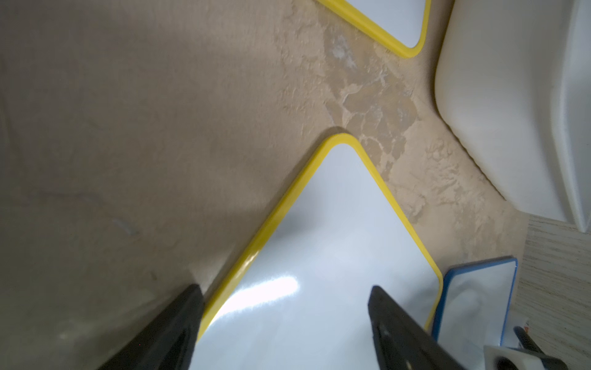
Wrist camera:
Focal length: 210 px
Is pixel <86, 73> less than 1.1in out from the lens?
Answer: No.
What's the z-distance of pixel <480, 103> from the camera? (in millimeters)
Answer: About 167mm.
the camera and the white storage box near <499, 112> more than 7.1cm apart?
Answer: Yes.
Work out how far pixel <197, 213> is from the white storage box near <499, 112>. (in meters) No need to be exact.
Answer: About 0.23m.
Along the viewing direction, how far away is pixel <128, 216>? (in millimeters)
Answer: About 70mm.
